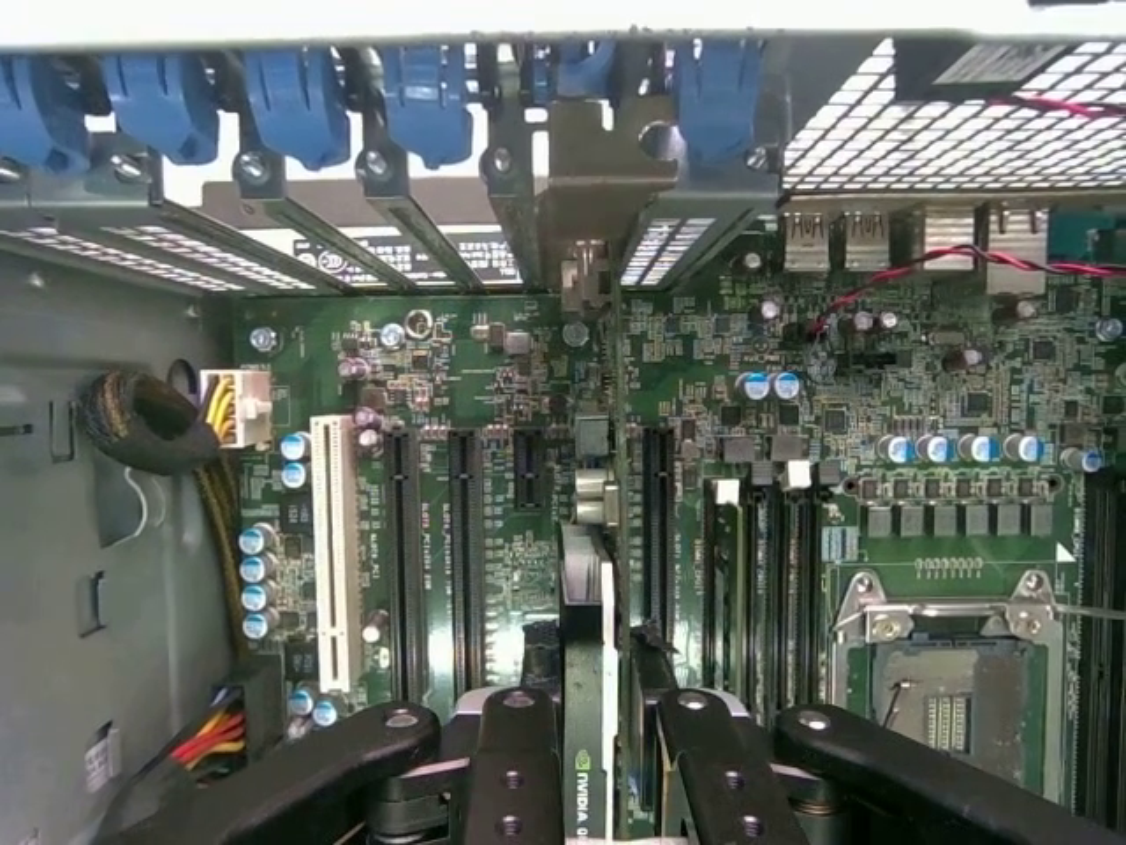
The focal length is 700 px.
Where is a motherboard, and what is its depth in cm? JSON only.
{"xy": [841, 511], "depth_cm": 22.3}
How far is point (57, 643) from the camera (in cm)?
15.6
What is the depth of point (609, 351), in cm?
21.9
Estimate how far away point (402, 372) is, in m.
0.22
